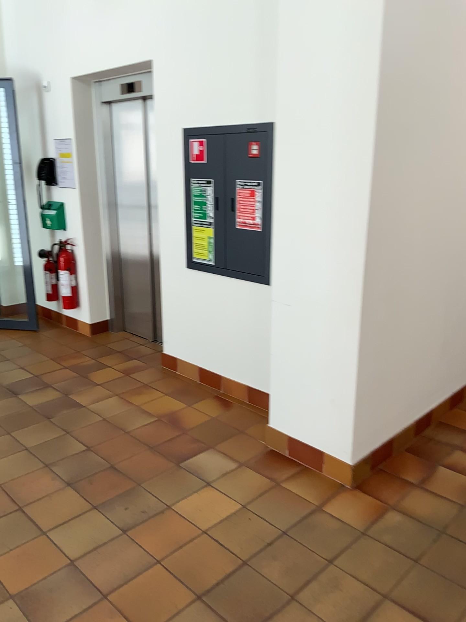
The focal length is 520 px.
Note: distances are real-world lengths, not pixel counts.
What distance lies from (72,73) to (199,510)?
145 inches

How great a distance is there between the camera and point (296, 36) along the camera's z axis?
7.82 ft

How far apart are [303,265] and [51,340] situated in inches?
120

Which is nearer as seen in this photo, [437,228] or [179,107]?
[437,228]

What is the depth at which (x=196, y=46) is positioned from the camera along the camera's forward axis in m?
3.32

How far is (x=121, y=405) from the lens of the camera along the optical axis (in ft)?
11.5

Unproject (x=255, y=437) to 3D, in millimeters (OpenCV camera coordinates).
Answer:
(137, 798, 3094)

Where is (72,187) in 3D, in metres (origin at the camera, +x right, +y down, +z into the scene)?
(-1.44, -1.06, 4.66)

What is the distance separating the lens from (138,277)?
15.8 ft

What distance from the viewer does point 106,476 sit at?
269 cm

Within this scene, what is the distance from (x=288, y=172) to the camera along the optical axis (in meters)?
2.60

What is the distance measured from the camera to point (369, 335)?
2.45 m

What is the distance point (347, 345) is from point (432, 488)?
89 cm

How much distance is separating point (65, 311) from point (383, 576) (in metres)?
3.77

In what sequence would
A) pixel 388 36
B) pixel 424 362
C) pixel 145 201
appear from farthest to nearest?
pixel 145 201 > pixel 424 362 > pixel 388 36

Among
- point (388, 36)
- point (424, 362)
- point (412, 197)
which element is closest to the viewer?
point (388, 36)

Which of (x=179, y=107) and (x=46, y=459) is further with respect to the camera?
(x=179, y=107)

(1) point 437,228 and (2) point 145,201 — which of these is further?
(2) point 145,201

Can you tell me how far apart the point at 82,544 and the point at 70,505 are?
11.4 inches

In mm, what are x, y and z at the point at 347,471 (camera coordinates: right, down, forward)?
(586, 851, 2629)

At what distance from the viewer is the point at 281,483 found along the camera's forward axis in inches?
104

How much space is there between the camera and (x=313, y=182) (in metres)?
2.47

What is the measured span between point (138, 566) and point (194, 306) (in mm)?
2022
